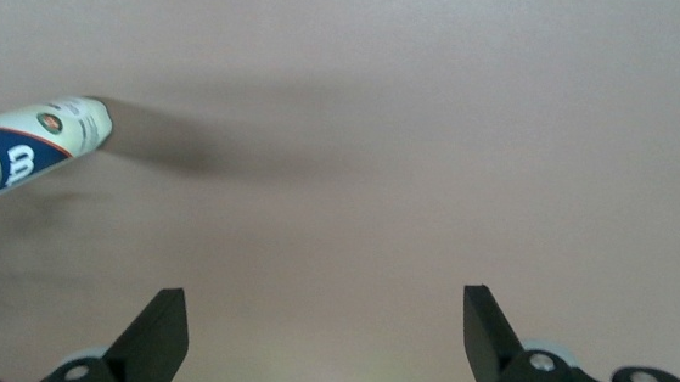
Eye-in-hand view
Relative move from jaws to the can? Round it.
left 12 inches; up 0 inches; forward 11 inches
